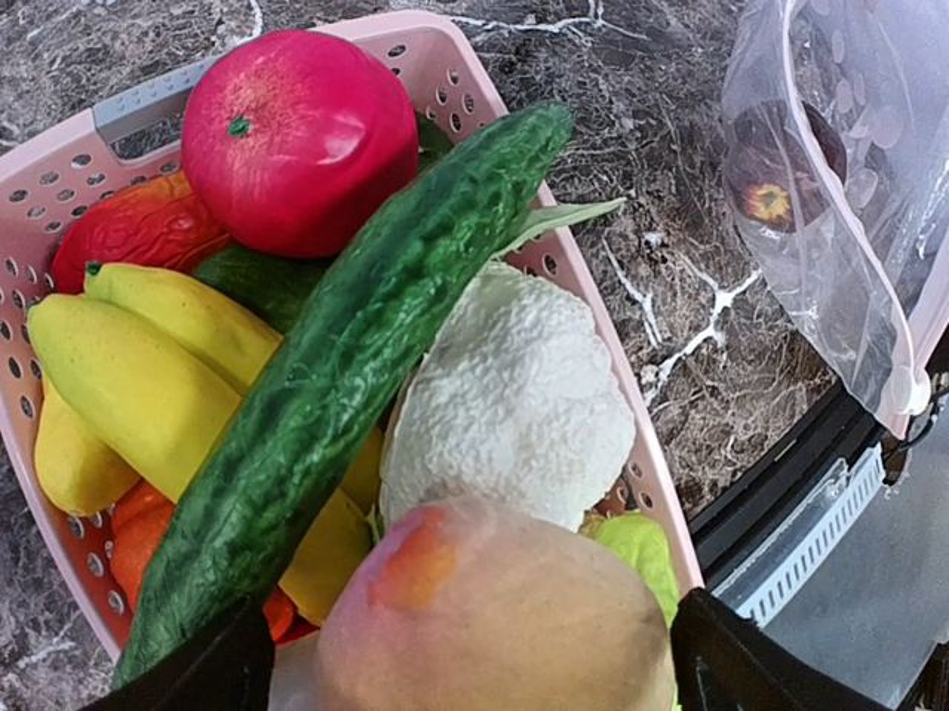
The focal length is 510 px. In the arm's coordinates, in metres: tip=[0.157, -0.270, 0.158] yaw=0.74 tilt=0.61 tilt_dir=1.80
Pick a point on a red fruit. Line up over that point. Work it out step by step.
Red fruit: at (301, 137)
Going straight down, the gripper lands at: (473, 626)
Error right in the image ≈ -0.036 m
Error up in the image ≈ 0.117 m
Image right, in the arm's axes = (cos(yaw), sin(yaw)) = (cos(0.74), sin(0.74)) = (0.738, 0.674)
Image up, in the arm's axes = (-sin(yaw), cos(yaw)) = (-0.674, 0.738)
Move = error right × image right + error up × image up = -0.036 × (0.738, 0.674) + 0.117 × (-0.674, 0.738) = (-0.105, 0.062) m
Target = tip + move = (0.157, -0.270) + (-0.105, 0.062) = (0.052, -0.208) m
Length of the move = √((-0.105)² + 0.062²) = 0.122 m
Lined up before moving (within 0.02 m)? 0.122 ≥ 0.02, so no
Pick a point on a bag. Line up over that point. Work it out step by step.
Bag: at (865, 292)
Going straight down, the gripper lands at: (473, 626)
Error right in the image ≈ 0.130 m
Error up in the image ≈ 0.076 m
Image right, in the arm's axes = (cos(yaw), sin(yaw)) = (cos(0.74), sin(0.74)) = (0.738, 0.674)
Image up, in the arm's axes = (-sin(yaw), cos(yaw)) = (-0.674, 0.738)
Move = error right × image right + error up × image up = 0.130 × (0.738, 0.674) + 0.076 × (-0.674, 0.738) = (0.045, 0.144) m
Target = tip + move = (0.157, -0.270) + (0.045, 0.144) = (0.202, -0.126) m
Length of the move = √(0.045² + 0.144²) = 0.151 m
Lined up before moving (within 0.02 m)? 0.151 ≥ 0.02, so no
